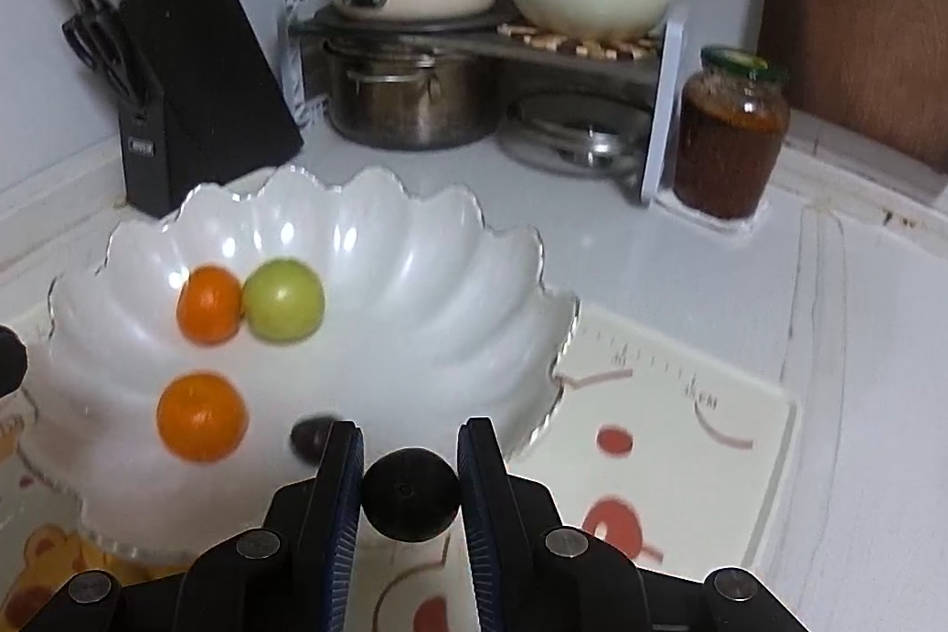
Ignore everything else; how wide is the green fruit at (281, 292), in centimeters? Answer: 4.7
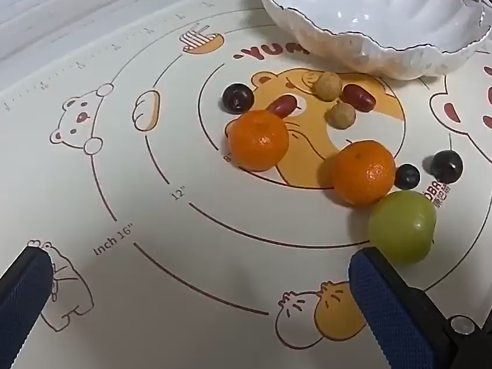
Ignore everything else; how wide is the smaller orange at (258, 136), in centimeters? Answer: 4.5
